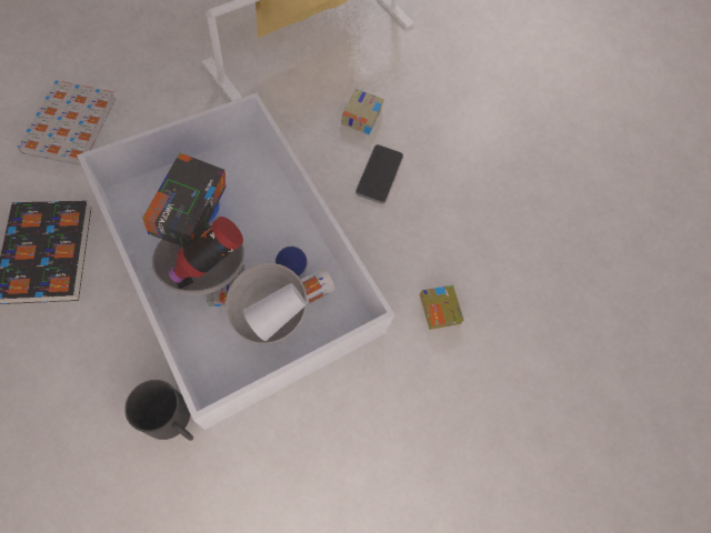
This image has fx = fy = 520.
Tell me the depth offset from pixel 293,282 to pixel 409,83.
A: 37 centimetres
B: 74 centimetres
A
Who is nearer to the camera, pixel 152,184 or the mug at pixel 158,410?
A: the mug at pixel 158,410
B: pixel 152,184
A
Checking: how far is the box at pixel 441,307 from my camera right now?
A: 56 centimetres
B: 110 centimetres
B
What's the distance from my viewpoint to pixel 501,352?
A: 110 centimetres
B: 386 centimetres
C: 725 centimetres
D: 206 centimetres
A
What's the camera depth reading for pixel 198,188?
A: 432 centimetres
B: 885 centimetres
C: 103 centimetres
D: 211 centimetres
C
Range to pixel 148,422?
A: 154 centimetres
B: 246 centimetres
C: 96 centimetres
C
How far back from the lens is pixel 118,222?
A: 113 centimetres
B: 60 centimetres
A
